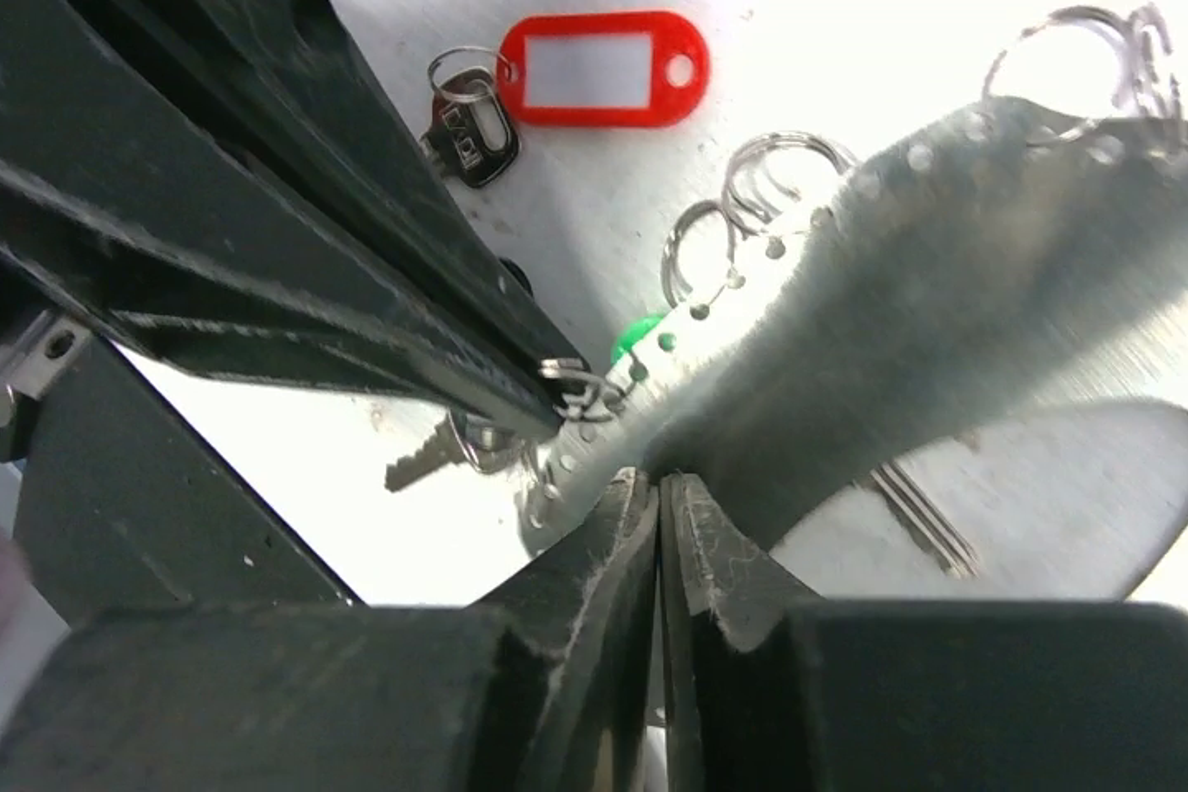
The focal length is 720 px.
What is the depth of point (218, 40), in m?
0.091
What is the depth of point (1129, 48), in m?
0.113
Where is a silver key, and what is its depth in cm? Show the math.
Pixel: (888, 482)
Endpoints: (875, 471), (976, 575)
Size in the image = sqrt((976 - 875)^2 + (575 - 471)^2) = 145 px
Real size: about 2.9 cm
Depth = focal length * real size / size in the image = 720 * 2.9 / 145 = 14.4 cm
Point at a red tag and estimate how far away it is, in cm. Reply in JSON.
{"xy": [596, 70], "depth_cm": 15.0}
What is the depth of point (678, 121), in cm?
14.6
